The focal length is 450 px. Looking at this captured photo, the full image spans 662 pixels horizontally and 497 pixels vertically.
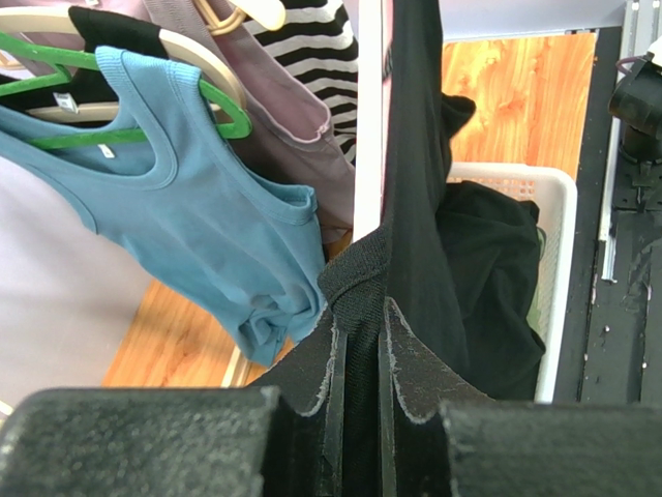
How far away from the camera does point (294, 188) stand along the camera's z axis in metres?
0.45

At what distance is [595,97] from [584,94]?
17 millimetres

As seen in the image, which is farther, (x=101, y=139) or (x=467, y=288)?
(x=467, y=288)

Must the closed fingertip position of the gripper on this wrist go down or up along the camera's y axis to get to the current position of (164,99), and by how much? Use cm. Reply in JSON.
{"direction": "up", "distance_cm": 12.1}

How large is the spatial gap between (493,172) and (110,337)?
0.70 metres

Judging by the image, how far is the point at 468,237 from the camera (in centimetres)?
50.3

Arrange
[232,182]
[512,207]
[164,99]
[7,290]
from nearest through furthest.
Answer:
[164,99] < [232,182] < [512,207] < [7,290]

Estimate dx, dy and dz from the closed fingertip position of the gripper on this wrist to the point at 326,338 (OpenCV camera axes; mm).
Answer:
(-12, 1, -45)

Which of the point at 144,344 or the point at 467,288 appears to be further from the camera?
the point at 144,344

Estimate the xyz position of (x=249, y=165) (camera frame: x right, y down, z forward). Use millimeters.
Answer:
(-88, -91, 499)

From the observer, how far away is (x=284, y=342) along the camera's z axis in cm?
69.0

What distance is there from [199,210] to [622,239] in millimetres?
520

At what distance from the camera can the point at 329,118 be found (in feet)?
1.47

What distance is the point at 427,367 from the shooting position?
0.283 feet

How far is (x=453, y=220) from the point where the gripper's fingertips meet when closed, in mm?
410

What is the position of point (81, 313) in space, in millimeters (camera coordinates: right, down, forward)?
(-410, 107, 764)

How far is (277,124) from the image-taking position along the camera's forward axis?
43.8cm

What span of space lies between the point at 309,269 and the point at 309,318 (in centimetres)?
13.7

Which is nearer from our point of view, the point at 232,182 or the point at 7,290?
the point at 232,182

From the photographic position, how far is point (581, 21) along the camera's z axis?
0.75m

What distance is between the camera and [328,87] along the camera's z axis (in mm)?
621

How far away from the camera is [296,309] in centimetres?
60.9

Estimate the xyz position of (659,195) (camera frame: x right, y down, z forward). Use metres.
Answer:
(0.430, -0.070, 0.548)

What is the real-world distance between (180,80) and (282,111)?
0.16 metres

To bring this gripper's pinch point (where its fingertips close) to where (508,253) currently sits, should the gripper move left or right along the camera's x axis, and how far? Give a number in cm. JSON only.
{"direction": "right", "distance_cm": 18.0}

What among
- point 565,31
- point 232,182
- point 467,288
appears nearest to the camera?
point 232,182

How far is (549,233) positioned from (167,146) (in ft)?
1.46
